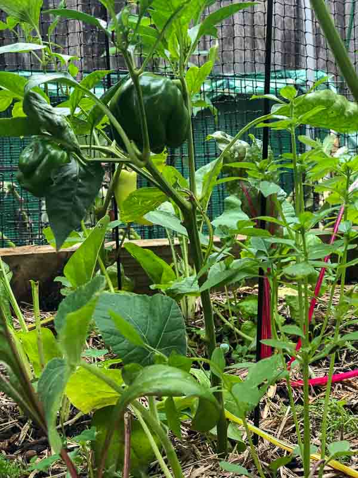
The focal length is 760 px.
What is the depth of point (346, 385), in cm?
118.3
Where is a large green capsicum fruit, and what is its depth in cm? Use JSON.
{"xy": [156, 110], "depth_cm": 81.3}
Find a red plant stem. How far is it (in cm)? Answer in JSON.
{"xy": [319, 282], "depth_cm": 109.2}
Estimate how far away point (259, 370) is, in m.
0.728
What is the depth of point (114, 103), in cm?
81.5
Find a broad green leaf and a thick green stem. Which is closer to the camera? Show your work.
Broad green leaf: pixel (173, 388), depth ≈ 62.9 cm
Thick green stem: pixel (209, 324), depth ≈ 86.1 cm
Compare the depths: 62.9 < 86.1
Closer to the camera: broad green leaf
